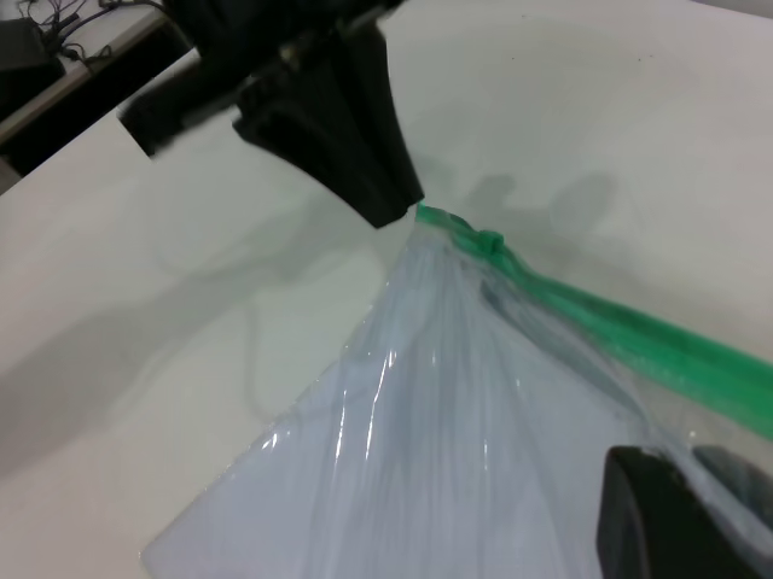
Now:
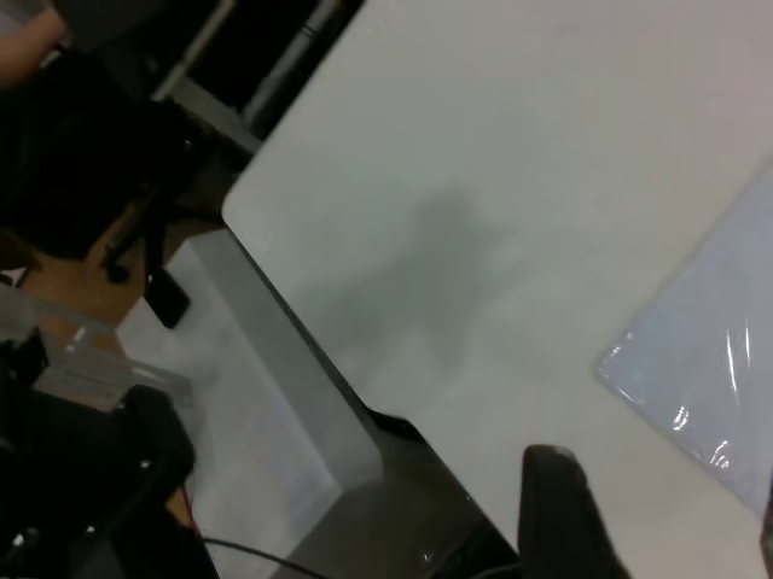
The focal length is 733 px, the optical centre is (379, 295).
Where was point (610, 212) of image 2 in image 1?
[276, 320]
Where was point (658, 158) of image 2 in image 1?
[347, 263]
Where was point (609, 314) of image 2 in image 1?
[224, 453]
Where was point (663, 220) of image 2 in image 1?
[326, 338]
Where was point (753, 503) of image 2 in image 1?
out of view
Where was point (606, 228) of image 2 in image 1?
[265, 339]
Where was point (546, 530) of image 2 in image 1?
on the gripper
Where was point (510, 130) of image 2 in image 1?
[217, 212]
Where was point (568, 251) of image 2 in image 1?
[214, 362]
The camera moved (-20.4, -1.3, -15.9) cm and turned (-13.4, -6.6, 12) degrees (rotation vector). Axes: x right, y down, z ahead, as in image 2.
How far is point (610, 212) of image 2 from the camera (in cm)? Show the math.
Same point in image 1: (276, 320)
Lens distortion: small
Corrected for the turn = (276, 320) rotated by (13.4, 6.6, -12) degrees = (349, 161)
Parallax in x = 349 - 610 = -261 px
Pixels from centre = 349 - 379 = -30 px
Depth = (focal length * move right - pixels from centre * move ahead) / parallax = (733 * (-20.4) - (-30) * (-15.9)) / (-261) = (-14953.2 - 477) / (-261) = -15430.2 / (-261) = 59.1 cm
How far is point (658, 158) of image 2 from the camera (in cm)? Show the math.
Same point in image 1: (347, 263)
Lens distortion: small
Corrected for the turn = (347, 263) rotated by (13.4, 6.6, -12) degrees = (407, 86)
Parallax in x = 407 - 658 = -251 px
Pixels from centre = 407 - 379 = 28 px
Depth = (focal length * move right - pixels from centre * move ahead) / parallax = (733 * (-20.4) - 28 * (-15.9)) / (-251) = (-14953.2 - (-445.2)) / (-251) = -14508 / (-251) = 57.8 cm
